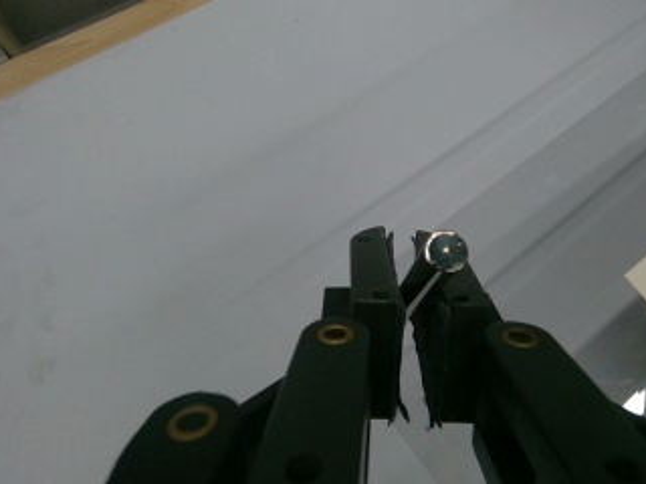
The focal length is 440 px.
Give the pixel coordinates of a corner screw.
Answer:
[447, 249]

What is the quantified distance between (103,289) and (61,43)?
222 millimetres

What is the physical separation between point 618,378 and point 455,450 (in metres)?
0.075

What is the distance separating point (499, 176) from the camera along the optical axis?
0.726 ft

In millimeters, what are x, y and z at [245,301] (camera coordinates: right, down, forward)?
(-36, 28, 207)

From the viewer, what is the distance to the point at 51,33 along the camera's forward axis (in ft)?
4.293

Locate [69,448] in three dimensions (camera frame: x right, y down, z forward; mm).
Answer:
(-103, 85, 186)

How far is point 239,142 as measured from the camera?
0.251m

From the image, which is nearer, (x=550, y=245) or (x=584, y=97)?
(x=550, y=245)

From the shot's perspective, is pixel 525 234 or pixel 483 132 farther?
pixel 483 132

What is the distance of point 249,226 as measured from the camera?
0.225 metres

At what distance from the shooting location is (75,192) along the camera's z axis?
0.247 m

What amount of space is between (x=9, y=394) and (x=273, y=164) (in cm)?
15.9

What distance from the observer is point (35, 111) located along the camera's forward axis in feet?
0.914

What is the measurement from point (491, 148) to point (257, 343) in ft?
0.516

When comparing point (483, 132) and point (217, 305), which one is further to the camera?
point (483, 132)

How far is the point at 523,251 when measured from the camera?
0.660ft

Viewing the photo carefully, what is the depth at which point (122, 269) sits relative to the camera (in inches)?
8.73
